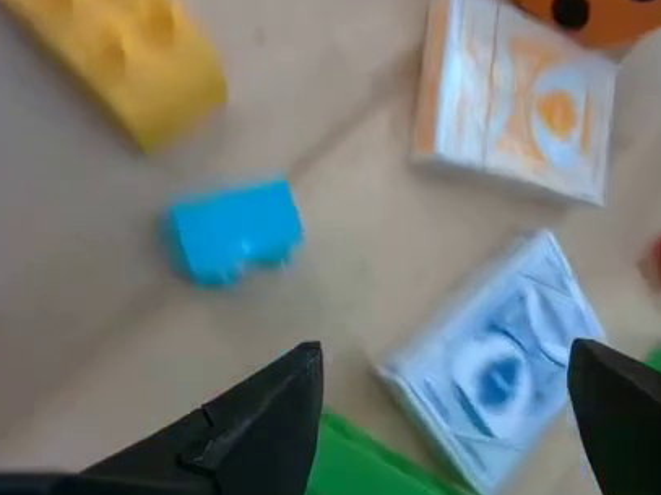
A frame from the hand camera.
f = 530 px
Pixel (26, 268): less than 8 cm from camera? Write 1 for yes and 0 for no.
0
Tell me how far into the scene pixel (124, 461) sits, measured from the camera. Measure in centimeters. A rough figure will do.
6
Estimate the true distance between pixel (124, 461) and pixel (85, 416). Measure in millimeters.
109
